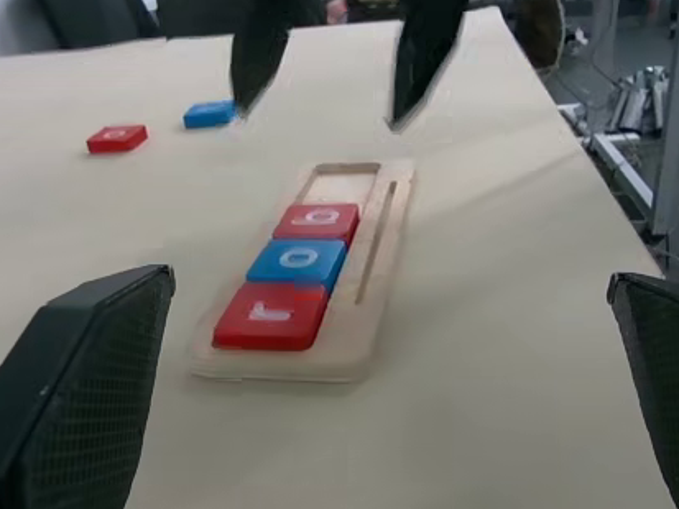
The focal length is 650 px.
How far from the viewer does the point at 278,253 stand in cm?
23.7

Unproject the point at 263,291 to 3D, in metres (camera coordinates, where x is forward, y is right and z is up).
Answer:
(0.214, -0.025, -0.012)

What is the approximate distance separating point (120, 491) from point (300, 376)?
108 mm

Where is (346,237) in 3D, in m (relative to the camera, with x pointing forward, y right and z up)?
(0.248, 0.002, 0.007)

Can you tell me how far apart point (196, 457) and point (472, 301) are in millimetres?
102

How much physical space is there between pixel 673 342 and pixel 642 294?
0.011 meters

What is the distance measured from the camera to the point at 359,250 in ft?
0.800

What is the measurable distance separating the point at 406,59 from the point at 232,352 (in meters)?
0.133

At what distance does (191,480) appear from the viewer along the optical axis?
0.146 m

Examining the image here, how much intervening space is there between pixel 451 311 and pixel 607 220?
0.301 feet

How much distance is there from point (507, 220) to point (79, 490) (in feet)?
0.729

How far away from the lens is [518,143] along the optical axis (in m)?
0.342

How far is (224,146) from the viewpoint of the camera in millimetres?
389

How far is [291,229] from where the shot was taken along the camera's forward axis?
0.842ft

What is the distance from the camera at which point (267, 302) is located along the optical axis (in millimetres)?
208

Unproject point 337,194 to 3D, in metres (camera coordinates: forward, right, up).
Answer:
(0.295, -0.001, 0.027)

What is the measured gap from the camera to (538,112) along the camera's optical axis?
39.6cm

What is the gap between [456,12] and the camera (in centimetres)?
24.3
